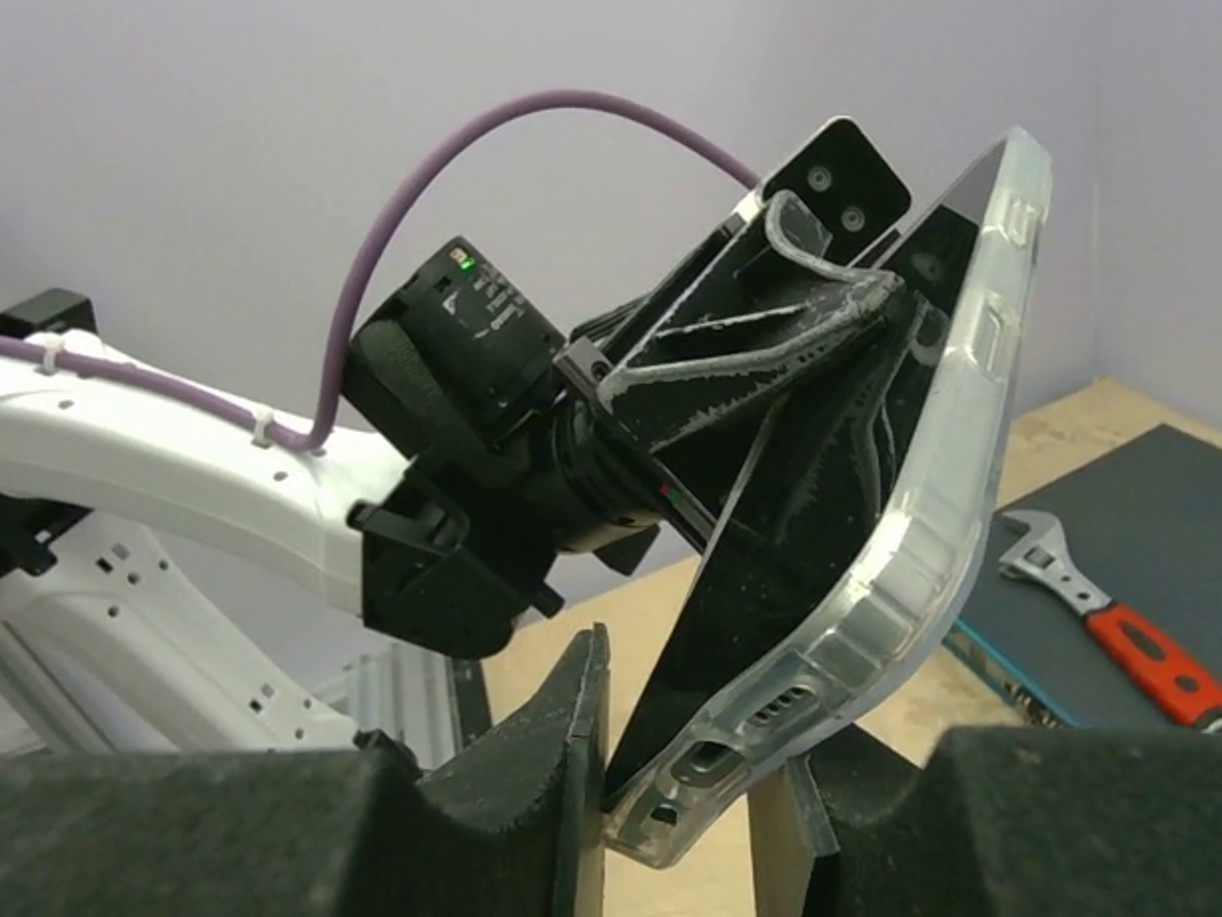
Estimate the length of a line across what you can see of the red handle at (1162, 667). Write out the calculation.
Physical size ~ 9.4 cm
Endpoints: (1104, 609), (1213, 718)
Apparent size = sqrt((1213 - 1104)**2 + (718 - 609)**2) = 154 px
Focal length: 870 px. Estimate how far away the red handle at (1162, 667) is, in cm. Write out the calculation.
Distance = focal length * physical size / apparent size = 870 * 9.4 / 154 = 53.1 cm
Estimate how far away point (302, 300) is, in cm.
66.0
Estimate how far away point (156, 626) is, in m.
0.423
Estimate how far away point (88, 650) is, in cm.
41.1
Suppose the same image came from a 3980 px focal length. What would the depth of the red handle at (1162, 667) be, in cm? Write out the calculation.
Distance = focal length * physical size / apparent size = 3980 * 9.4 / 154 = 242.9 cm
